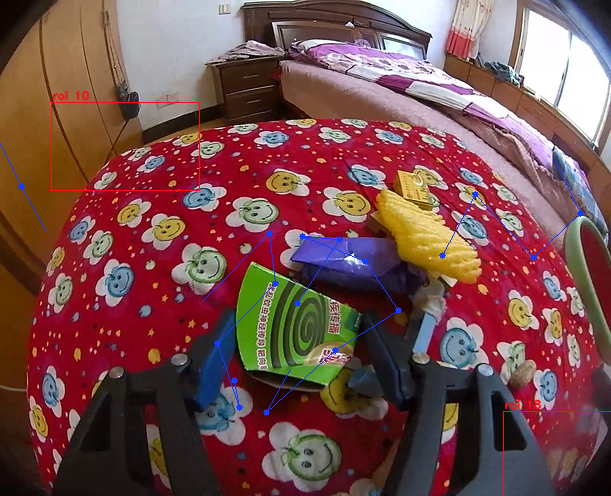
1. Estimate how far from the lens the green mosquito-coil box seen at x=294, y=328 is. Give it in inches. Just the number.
4.1
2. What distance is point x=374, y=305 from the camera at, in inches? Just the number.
5.1
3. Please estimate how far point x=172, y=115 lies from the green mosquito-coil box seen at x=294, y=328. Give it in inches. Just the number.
76.7
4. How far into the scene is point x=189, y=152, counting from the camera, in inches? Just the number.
9.1
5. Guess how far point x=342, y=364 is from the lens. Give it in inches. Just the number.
3.9
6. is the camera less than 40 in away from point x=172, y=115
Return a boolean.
false
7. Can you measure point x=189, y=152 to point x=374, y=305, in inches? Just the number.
9.7
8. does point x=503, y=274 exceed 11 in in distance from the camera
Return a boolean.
false
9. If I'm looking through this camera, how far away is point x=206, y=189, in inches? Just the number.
7.4
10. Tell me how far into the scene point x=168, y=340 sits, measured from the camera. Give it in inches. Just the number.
4.4
